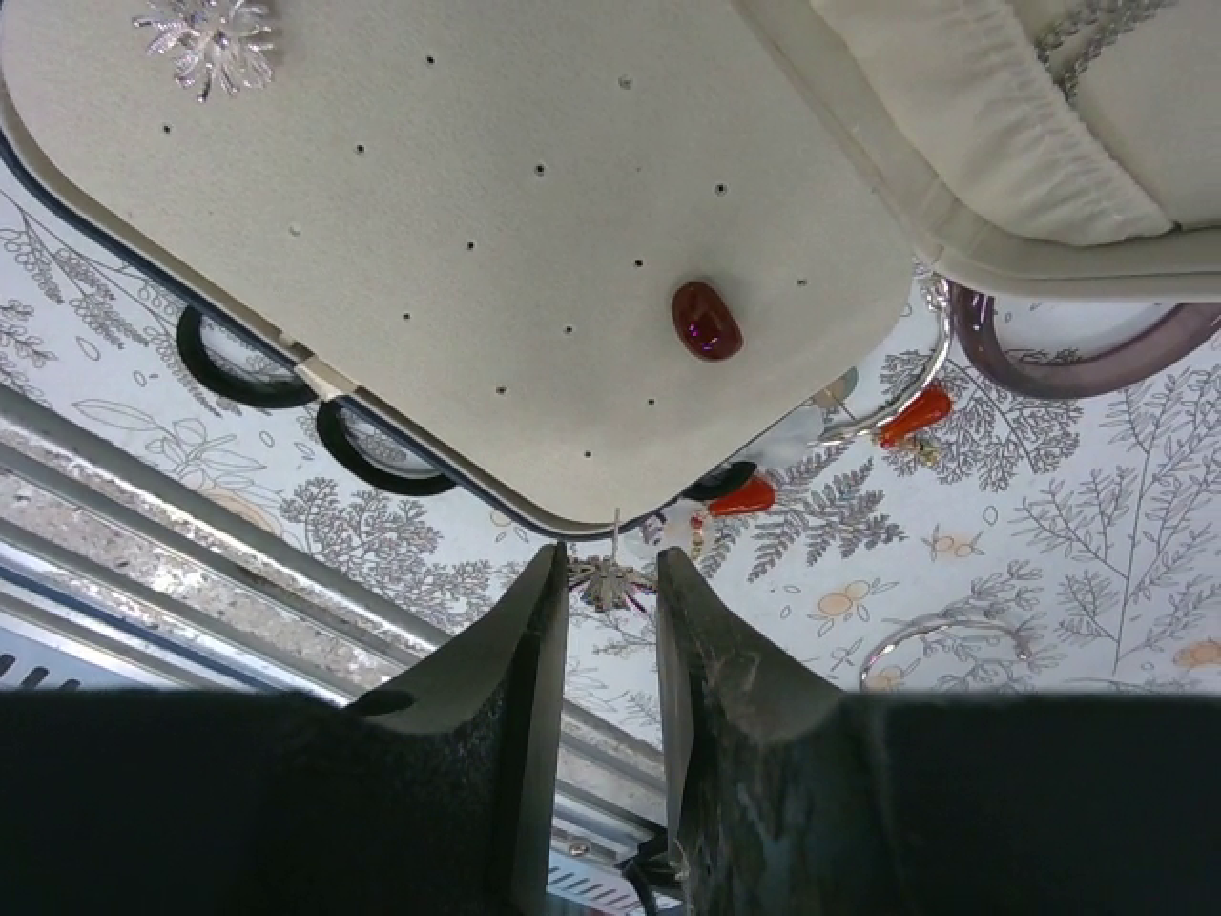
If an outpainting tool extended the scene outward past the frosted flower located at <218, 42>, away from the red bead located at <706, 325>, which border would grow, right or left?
left
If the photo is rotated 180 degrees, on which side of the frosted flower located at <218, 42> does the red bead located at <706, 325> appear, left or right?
left
